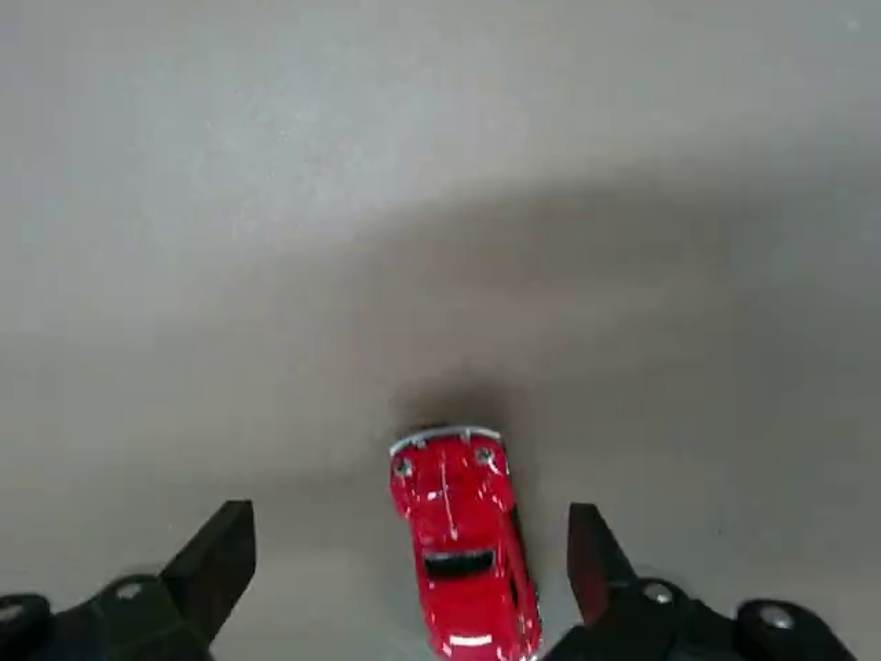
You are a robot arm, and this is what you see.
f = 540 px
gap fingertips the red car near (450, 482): 4 cm
